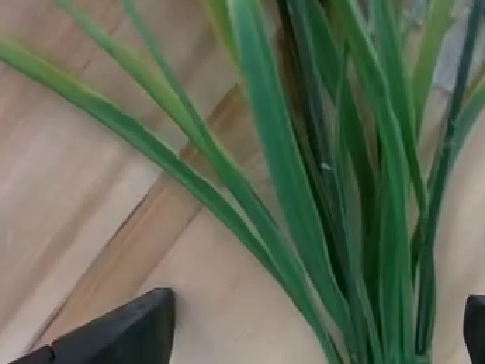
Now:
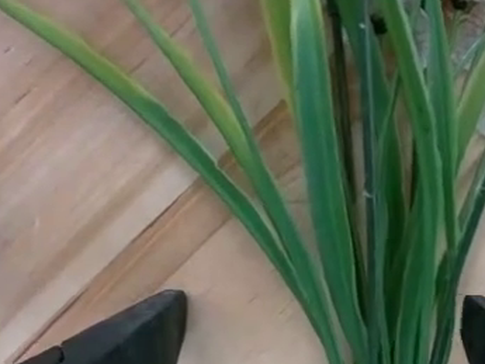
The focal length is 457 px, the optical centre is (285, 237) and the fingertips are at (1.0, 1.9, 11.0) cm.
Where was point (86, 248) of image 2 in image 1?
[61, 255]
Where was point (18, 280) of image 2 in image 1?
[1, 296]
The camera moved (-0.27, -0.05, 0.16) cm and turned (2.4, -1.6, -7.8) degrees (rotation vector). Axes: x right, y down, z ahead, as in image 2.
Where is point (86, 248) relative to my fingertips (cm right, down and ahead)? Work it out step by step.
In image 1: (61, 255)
Lens distortion: small
Without the rotation = (61, 255) rotated by (-2.4, 1.6, 7.8) degrees = (75, 244)
Disparity in x = 75 - 86 = -11 px
Pixels from centre = 75 - 285 = -210 px
Depth = (focal length * move right - pixels from centre * move ahead) / disparity = (457 * (-0.27) - (-210) * 0.16) / (-11) = (-123.39 - (-33.6)) / (-11) = -89.79 / (-11) = 8.2 cm
Right of the camera = (x - centre x) * depth / focal length = (86 - 285) * 8.2 / 457 = -3.6 cm
Down from the camera = (y - centre y) * depth / focal length = (248 - 237) * 8.2 / 457 = 0.2 cm
Offset = (right, down, depth) - fingertips = (-3.6, 0.2, 8.2) - (1.0, 1.9, 11.0) = (-4.6, -1.7, -2.8) cm
Between the fingers? no
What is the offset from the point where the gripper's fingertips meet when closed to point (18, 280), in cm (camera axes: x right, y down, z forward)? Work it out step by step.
In image 1: (1, 296)
Lens distortion: small
Without the rotation = (1, 296) rotated by (-2.4, 1.6, 7.8) degrees = (11, 276)
Disparity in x = 11 - 18 = -7 px, too small to triangulate
Depth ~ 9.1 cm
Right of the camera = (x - centre x) * depth / focal length = (18 - 285) * 9.1 / 457 = -5.3 cm
Down from the camera = (y - centre y) * depth / focal length = (280 - 237) * 9.1 / 457 = 0.9 cm
Offset = (right, down, depth) - fingertips = (-5.3, 0.9, 9.1) - (1.0, 1.9, 11.0) = (-6.3, -1.0, -1.9) cm
Between the fingers? no
